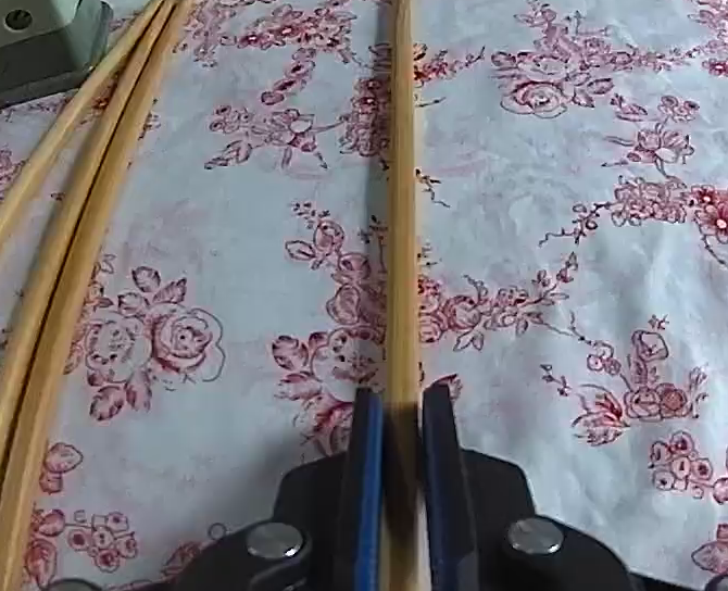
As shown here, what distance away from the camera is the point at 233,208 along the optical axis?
0.564 ft

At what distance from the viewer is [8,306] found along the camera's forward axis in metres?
0.158

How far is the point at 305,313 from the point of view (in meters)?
0.151

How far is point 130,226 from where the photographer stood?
0.171 m

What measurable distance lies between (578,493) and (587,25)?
0.555 feet

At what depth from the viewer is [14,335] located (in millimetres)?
149

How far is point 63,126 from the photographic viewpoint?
19.4 cm

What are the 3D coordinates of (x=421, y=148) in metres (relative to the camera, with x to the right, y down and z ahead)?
(0.016, -0.041, 0.181)

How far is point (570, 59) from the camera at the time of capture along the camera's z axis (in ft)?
0.666

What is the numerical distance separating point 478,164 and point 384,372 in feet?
0.222

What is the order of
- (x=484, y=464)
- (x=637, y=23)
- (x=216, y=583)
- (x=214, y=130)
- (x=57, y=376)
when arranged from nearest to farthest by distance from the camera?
(x=216, y=583) → (x=484, y=464) → (x=57, y=376) → (x=214, y=130) → (x=637, y=23)

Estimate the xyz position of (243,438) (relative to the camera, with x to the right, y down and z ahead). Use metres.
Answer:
(-0.025, 0.029, 0.134)

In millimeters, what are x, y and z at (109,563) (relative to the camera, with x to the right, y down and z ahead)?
(-51, 54, 119)

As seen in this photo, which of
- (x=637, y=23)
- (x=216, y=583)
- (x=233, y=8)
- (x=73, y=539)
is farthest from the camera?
(x=233, y=8)

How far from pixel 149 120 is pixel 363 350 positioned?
109mm

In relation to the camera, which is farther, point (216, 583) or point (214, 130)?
point (214, 130)

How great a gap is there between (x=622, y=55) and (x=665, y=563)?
16.5cm

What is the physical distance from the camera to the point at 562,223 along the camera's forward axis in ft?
0.528

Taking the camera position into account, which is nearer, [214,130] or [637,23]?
[214,130]

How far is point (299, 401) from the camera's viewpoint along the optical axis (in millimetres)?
138

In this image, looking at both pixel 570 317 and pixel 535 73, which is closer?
pixel 570 317

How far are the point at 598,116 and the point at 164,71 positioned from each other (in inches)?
5.65
